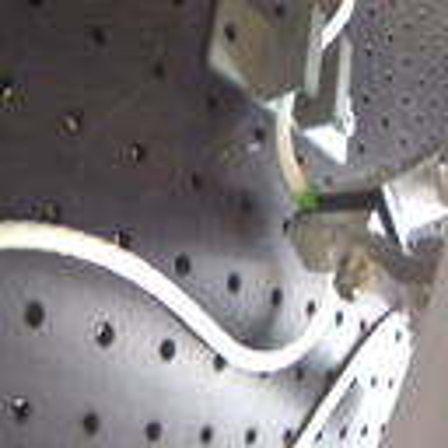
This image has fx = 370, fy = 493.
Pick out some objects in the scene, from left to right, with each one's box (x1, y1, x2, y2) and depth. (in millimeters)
white rope: [0, 220, 336, 371], 94 mm
metal bracket: [210, 0, 326, 102], 147 mm
white rope: [276, 0, 357, 196], 136 mm
metal bracket: [294, 38, 357, 164], 148 mm
metal clamp block: [294, 38, 354, 130], 143 mm

